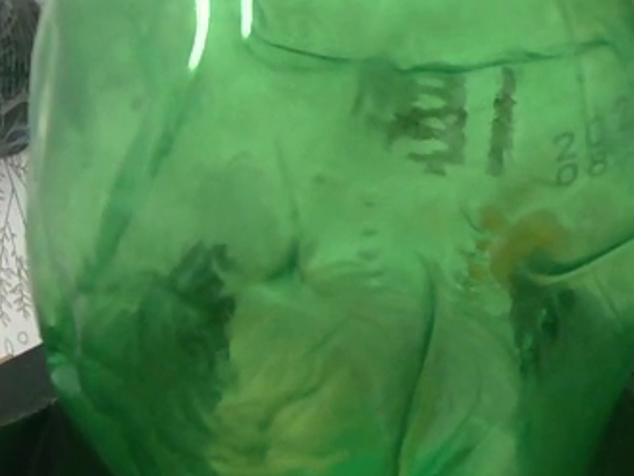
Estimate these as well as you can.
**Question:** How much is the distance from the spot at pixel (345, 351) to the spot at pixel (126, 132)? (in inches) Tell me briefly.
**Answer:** Around 1 inch.

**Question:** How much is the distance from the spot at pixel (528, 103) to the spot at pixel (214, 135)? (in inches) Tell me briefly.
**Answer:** Around 1 inch.

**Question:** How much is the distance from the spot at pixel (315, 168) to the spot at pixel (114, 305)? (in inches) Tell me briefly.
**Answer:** Around 1 inch.

